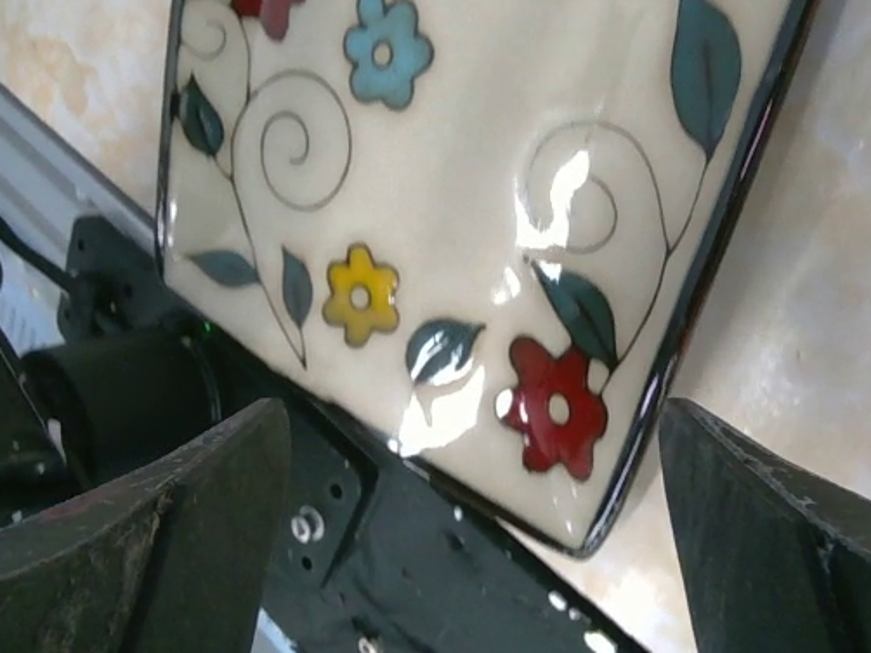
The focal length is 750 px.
- Distance from the jaw tips to the square floral plate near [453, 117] along the approach axis? No need to be exact. Reply in plain English.
- Moving straight along its axis, the tool tip reaches the level of the square floral plate after 4 inches.
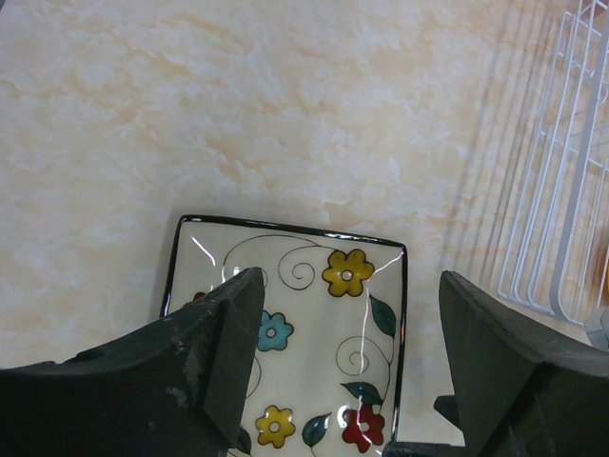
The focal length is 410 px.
- Distance from the jaw tips to the square floral plate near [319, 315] along the approach axis? No need to be exact. Reply in plain English.
- Moving straight along its axis, the tool tip reaches the level of the square floral plate after 4 inches.
